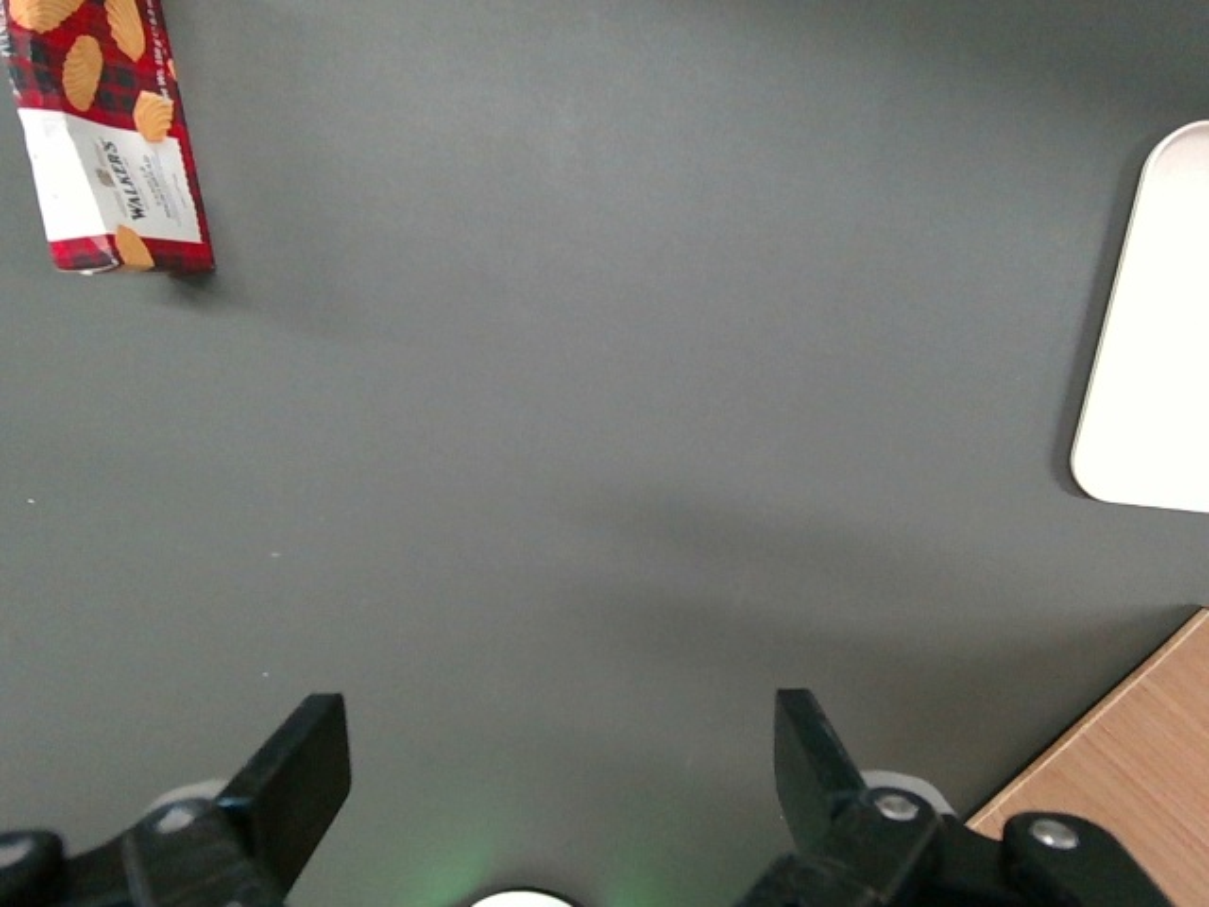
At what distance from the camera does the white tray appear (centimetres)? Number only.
53.4

